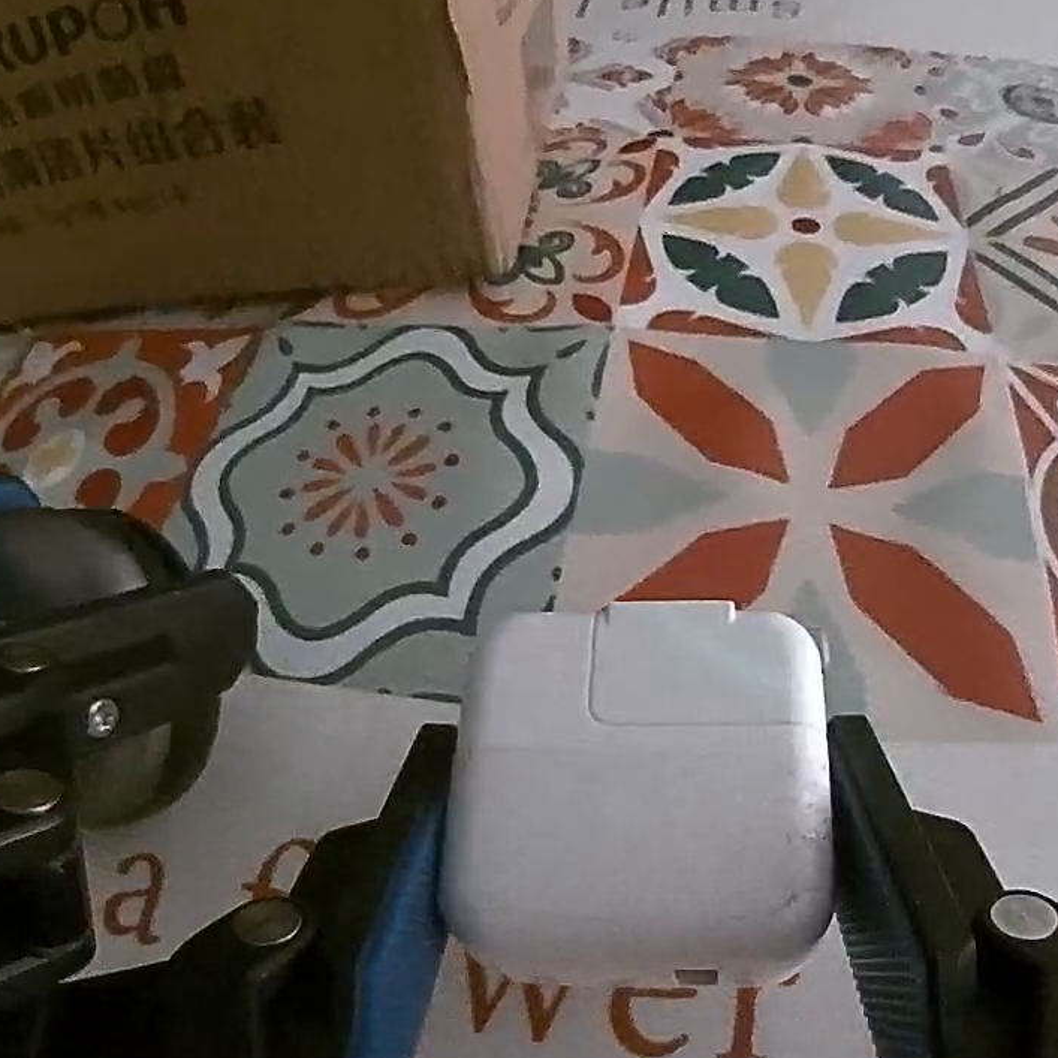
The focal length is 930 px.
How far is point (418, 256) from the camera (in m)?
0.218
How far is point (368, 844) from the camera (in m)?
0.089
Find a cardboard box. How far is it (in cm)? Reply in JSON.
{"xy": [205, 20], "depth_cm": 16.5}
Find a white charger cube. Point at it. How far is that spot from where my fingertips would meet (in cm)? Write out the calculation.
Where the fingertips would meet: pixel (647, 761), depth ≈ 12.9 cm
White charger cube: pixel (638, 783), depth ≈ 9.8 cm
Forward = object depth - fingertip depth = 9.8 - 12.9 = -3.1 cm
Right of the fingertips ≈ -0.1 cm
Down from the fingertips ≈ -0.6 cm
Total distance = √(forward² + right² + down²) = √((-3.1)² + (-0.1)² + (-0.6)²) = 3.2 cm
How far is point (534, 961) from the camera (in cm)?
9.1
